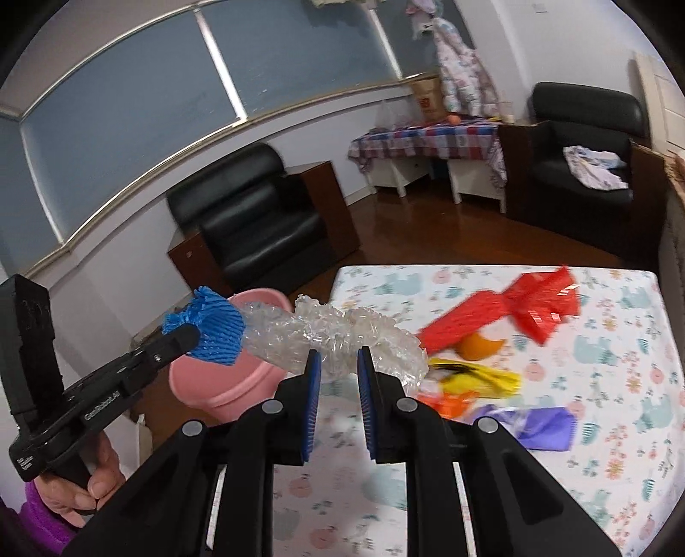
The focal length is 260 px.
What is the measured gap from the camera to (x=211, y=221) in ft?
4.571

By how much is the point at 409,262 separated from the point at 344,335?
1.163 meters

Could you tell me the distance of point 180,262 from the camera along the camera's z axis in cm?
99.0

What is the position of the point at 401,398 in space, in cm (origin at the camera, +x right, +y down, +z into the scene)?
(2.0, 3.5, 7.8)

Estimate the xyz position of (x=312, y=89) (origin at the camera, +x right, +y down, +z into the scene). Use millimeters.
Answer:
(-209, -1547, 1588)

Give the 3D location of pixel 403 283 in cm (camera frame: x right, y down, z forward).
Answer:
(8.8, -1.0, 36.3)

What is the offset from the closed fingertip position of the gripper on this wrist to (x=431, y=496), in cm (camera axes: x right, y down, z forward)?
(1.9, 0.8, -8.8)

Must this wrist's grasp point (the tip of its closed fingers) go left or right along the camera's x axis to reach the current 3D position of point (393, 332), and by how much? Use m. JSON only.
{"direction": "right", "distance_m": 0.030}

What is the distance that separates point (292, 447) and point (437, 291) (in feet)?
1.007

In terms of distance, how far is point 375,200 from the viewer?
207.5 cm

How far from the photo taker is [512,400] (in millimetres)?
189

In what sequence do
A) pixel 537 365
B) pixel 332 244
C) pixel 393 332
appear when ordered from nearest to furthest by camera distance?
pixel 393 332, pixel 537 365, pixel 332 244

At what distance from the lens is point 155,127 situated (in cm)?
115.2

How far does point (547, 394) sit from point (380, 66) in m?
2.667

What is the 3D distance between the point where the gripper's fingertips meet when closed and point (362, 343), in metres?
0.021

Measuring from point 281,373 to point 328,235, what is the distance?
1.090 meters

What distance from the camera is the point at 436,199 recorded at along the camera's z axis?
170.9 centimetres

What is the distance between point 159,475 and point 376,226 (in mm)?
1737

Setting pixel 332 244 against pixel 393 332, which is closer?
pixel 393 332

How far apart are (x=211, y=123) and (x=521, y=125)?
181.6 centimetres

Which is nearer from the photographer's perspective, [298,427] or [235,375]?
[298,427]

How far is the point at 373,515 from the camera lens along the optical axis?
15.5 cm

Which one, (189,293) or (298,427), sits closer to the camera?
(298,427)

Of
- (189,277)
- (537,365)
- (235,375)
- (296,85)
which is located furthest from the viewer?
(296,85)

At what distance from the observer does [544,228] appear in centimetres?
103.3

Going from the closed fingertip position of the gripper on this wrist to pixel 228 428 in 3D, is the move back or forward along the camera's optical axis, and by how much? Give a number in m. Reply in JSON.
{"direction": "back", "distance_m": 0.059}

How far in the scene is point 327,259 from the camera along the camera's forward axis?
54.53 inches
